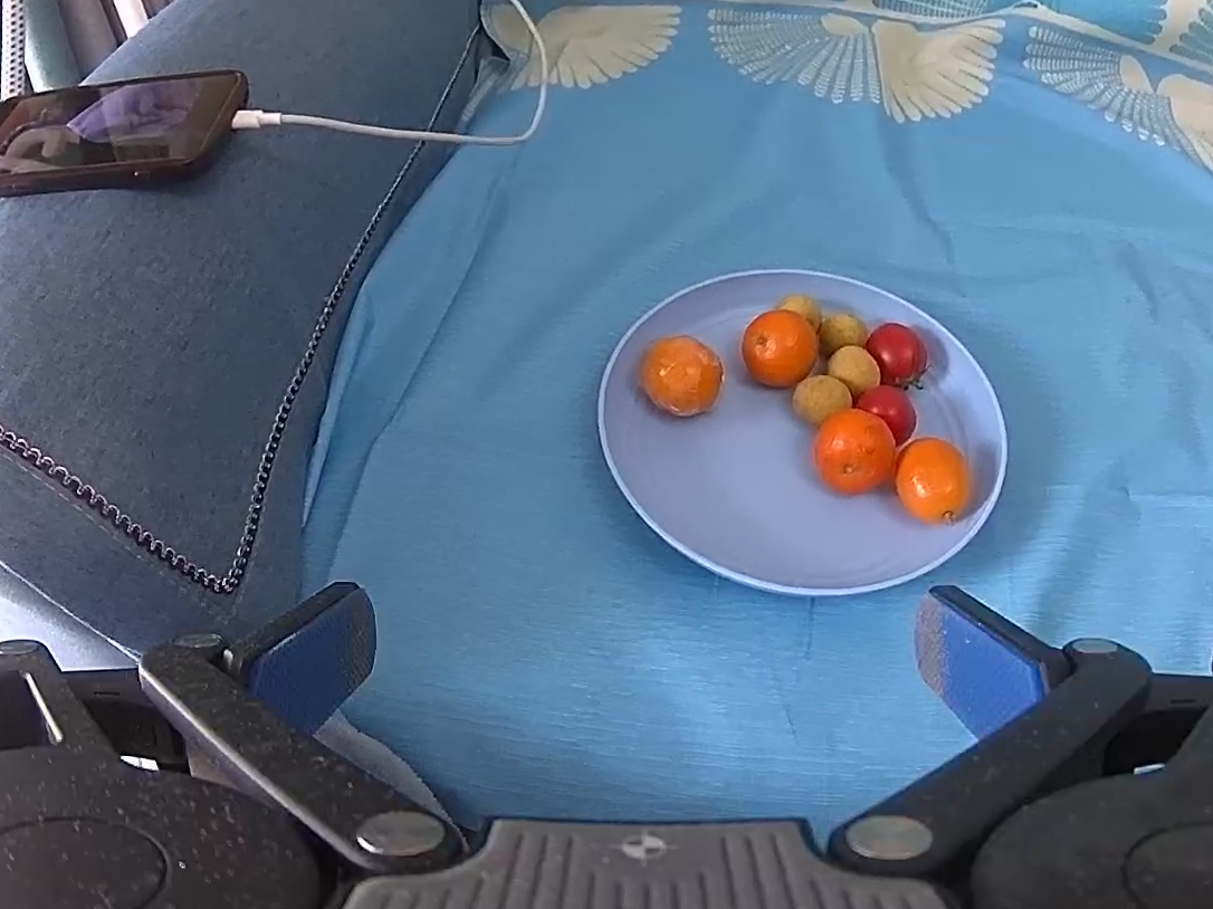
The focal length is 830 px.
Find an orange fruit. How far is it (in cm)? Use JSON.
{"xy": [856, 448], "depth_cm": 35.8}
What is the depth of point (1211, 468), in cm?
37.7
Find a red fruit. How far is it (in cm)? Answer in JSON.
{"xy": [887, 403], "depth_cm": 38.1}
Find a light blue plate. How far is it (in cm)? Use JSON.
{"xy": [726, 484], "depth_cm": 38.1}
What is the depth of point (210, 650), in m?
0.092
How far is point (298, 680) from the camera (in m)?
0.105
